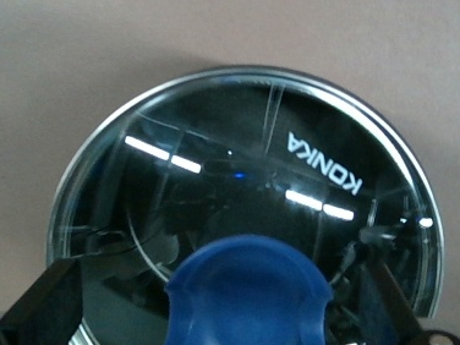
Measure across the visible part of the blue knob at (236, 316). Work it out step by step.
Physical size ≈ 5.2 cm
Opposite edges: (168, 313), (324, 322)
Size in the image = √((324 − 168)² + (322 − 313)²) = 156 px
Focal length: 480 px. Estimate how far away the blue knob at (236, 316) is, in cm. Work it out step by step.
Depth = focal length × physical size ÷ size in the image = 480 × 5.2 ÷ 156 = 16.0 cm
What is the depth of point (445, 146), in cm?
28.5
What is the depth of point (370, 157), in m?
0.220
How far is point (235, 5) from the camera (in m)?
0.275
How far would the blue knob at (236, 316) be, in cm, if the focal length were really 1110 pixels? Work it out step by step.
Depth = focal length × physical size ÷ size in the image = 1110 × 5.2 ÷ 156 = 37.0 cm
